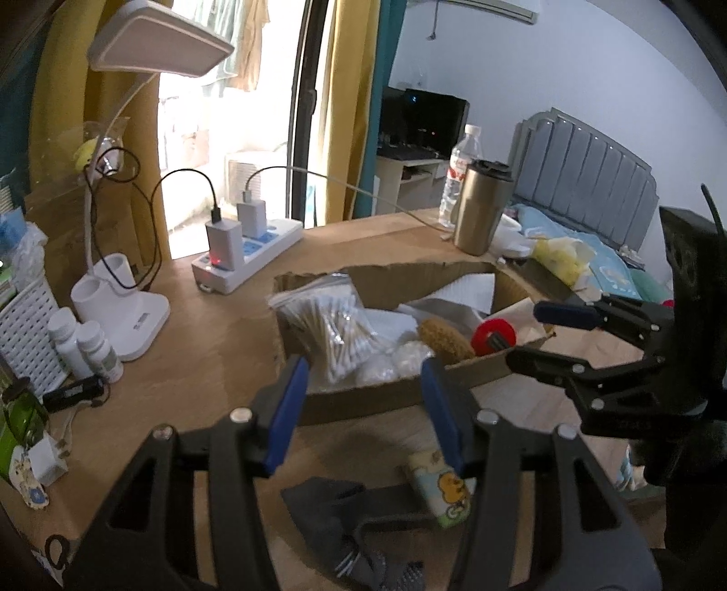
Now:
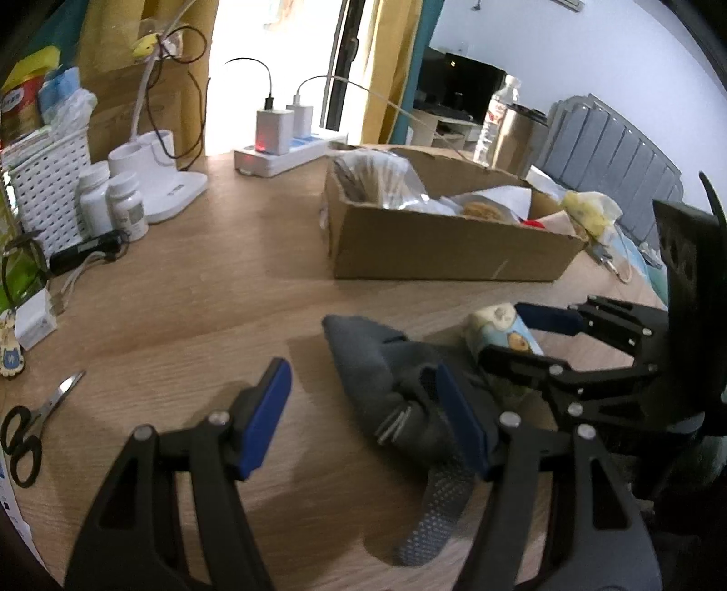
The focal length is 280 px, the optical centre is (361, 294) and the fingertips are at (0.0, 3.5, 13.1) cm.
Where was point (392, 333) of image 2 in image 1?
[346, 486]
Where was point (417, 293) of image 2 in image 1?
[375, 429]
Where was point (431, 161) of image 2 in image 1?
[385, 272]
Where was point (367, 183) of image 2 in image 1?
[315, 330]
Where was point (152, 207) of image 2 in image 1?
[122, 347]
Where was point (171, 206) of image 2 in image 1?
[140, 345]
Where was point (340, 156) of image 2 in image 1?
[284, 303]
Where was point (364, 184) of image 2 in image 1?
[312, 331]
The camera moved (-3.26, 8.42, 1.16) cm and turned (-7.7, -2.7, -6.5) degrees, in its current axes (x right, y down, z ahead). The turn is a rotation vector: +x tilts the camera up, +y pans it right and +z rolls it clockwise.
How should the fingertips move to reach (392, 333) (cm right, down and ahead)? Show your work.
In image 1: (346, 486)
Lens distortion: too large to triangulate
Estimated depth: about 16.1 cm
Right of the camera = (x - centre x) * depth / focal length = (392 - 361) * 16.1 / 280 = 1.8 cm
Down from the camera = (y - centre y) * depth / focal length = (333 - 294) * 16.1 / 280 = 2.2 cm
Offset = (right, down, depth) - fingertips = (1.8, 2.2, 16.1) - (0.0, 3.5, 13.1) = (1.8, -1.3, 3.0) cm
Between the fingers? no
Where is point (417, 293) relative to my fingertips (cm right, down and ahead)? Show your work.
In image 1: (375, 429)
Lens distortion: too large to triangulate
Estimated depth: about 21.3 cm
Right of the camera = (x - centre x) * depth / focal length = (417 - 361) * 21.3 / 280 = 4.3 cm
Down from the camera = (y - centre y) * depth / focal length = (293 - 294) * 21.3 / 280 = -0.1 cm
Offset = (right, down, depth) - fingertips = (4.3, -0.1, 21.3) - (0.0, 3.5, 13.1) = (4.3, -3.6, 8.2) cm
Between the fingers? no
